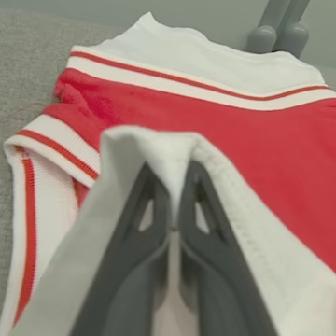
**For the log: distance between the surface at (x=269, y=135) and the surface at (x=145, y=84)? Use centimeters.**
About 6.6 cm apart.

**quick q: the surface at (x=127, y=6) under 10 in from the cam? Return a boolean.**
False

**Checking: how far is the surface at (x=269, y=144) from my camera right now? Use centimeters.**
It's about 22.1 cm away.

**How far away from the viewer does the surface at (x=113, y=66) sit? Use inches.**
It's about 8.9 in away.

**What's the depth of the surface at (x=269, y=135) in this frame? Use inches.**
Around 8.9 in.

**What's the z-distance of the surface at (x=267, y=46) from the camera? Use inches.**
It's about 24.7 in away.

